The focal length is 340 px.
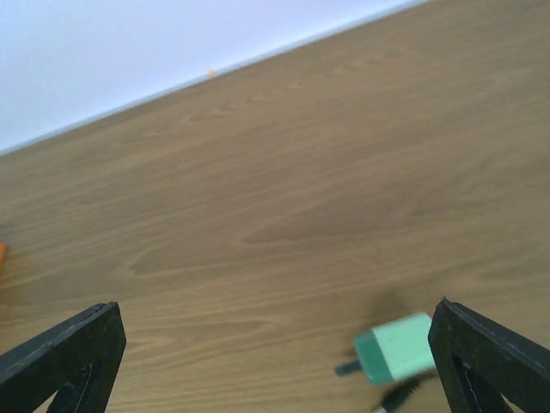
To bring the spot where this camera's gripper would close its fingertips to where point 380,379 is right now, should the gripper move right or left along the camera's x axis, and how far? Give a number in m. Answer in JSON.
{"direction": "right", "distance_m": 0.054}

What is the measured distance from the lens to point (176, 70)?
431 millimetres

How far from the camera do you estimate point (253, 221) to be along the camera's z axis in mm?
293

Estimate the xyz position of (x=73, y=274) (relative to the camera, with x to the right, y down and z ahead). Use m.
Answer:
(-0.198, 0.065, 0.325)

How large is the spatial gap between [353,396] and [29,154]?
48.9cm

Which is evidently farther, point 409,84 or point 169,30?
point 169,30

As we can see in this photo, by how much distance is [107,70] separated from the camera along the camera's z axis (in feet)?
1.364

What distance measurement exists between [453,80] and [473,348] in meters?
0.295

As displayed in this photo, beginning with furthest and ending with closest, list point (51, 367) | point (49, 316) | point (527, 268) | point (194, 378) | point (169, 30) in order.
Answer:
point (169, 30) > point (49, 316) > point (194, 378) > point (527, 268) > point (51, 367)

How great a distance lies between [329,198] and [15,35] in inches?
15.15

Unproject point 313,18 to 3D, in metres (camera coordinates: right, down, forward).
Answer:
(0.044, -0.224, 0.395)

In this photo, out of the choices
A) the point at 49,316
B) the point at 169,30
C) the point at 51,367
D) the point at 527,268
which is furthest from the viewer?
the point at 169,30

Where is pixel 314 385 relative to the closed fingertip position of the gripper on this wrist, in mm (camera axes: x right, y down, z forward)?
(24, 84, 123)

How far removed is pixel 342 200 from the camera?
0.277 metres

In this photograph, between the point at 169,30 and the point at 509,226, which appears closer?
the point at 509,226

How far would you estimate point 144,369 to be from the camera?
0.847 ft

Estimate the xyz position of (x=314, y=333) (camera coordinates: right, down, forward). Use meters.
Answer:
(0.026, 0.088, 0.235)

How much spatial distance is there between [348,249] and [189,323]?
13.8 cm

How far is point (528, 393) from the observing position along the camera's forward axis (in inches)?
2.37

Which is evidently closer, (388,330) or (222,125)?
(388,330)

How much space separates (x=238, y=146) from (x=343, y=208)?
130 mm

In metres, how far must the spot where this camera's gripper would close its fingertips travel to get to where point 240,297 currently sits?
0.174

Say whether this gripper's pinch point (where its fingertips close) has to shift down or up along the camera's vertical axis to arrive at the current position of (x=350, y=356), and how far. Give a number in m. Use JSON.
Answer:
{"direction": "down", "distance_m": 0.065}

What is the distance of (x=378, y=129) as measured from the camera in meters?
0.301

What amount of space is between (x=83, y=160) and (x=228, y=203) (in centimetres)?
21.9

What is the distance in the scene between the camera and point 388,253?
24.6 cm

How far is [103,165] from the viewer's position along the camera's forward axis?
0.391m
